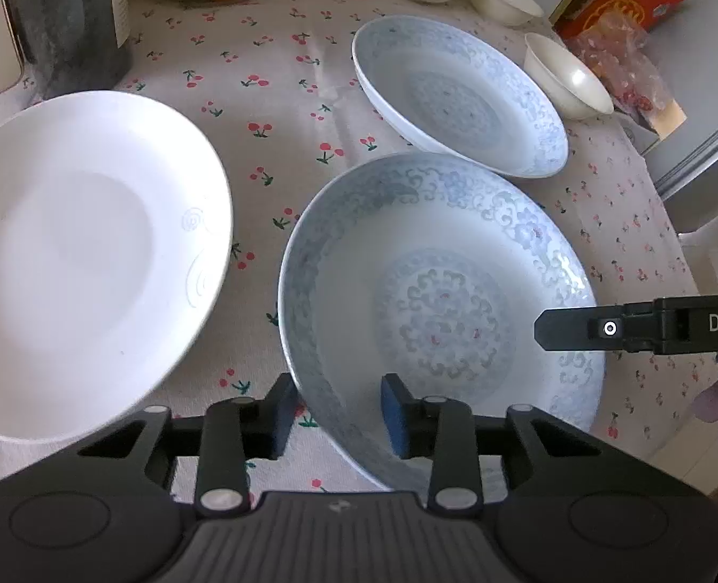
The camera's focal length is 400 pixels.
**What's the depth to the plain white plate in cm? Format: JSON**
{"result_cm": 15.1}

